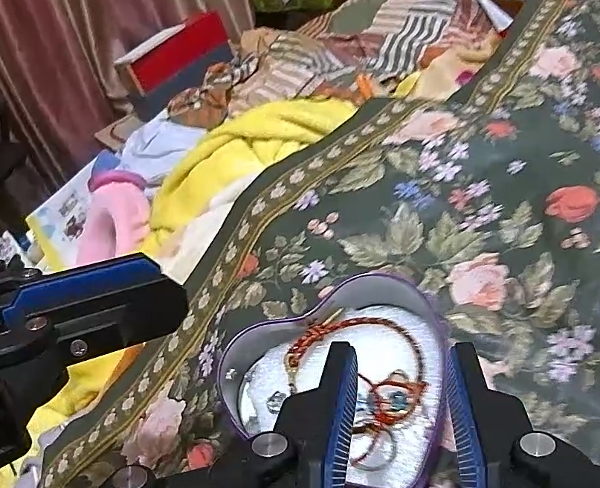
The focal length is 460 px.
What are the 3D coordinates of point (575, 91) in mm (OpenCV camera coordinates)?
(279, -163, 395)

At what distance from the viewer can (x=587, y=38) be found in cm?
41.1

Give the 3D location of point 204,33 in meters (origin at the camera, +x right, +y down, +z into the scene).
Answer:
(-0.263, -0.526, 1.069)

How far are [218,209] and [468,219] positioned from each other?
0.654 feet

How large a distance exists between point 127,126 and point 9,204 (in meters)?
0.70

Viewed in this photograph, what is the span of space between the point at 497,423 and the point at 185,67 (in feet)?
3.74

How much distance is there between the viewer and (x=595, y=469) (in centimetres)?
6.1

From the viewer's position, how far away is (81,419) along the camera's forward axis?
0.991 feet

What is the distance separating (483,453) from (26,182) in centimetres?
179.6

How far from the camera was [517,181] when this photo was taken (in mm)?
252

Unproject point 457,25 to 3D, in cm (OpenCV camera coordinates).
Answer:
(31.2, -46.2, 84.5)

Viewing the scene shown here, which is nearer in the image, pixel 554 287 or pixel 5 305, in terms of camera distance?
pixel 5 305

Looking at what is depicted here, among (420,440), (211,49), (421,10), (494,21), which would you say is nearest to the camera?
(420,440)

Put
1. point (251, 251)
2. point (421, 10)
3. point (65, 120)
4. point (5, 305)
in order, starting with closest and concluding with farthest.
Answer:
1. point (5, 305)
2. point (251, 251)
3. point (421, 10)
4. point (65, 120)

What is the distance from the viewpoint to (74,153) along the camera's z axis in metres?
1.52

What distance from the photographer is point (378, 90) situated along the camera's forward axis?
0.41m

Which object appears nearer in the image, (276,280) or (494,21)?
(276,280)

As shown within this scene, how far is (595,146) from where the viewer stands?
0.25 meters

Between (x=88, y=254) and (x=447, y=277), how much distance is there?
57.4 cm

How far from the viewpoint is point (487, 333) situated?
20.6cm

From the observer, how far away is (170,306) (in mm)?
137

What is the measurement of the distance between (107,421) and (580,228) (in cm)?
32.0

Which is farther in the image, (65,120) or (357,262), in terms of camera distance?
(65,120)
